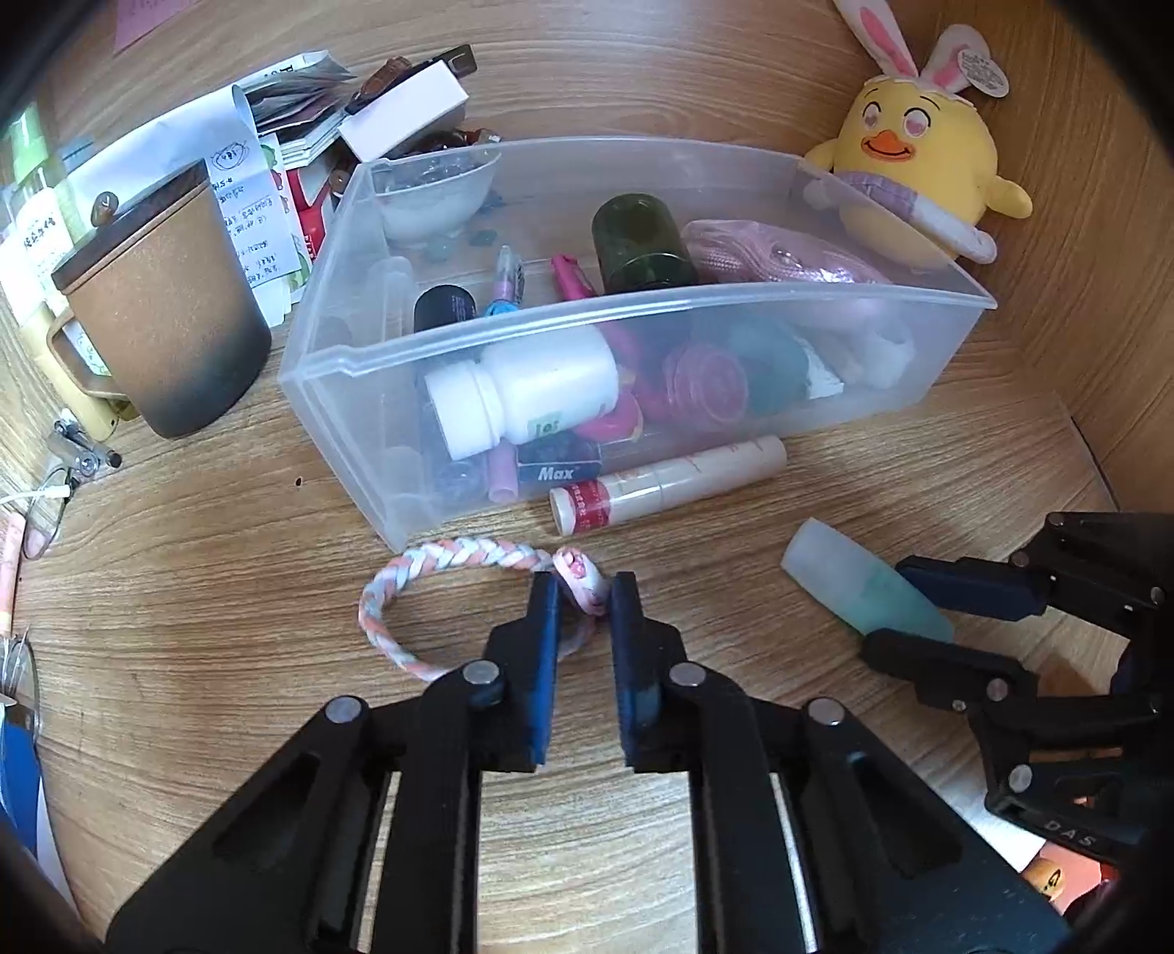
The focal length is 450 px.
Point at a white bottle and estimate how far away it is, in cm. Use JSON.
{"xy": [536, 385], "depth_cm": 9.8}
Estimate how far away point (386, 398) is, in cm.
8.5
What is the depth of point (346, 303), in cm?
10.8
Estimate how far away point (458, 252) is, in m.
0.22
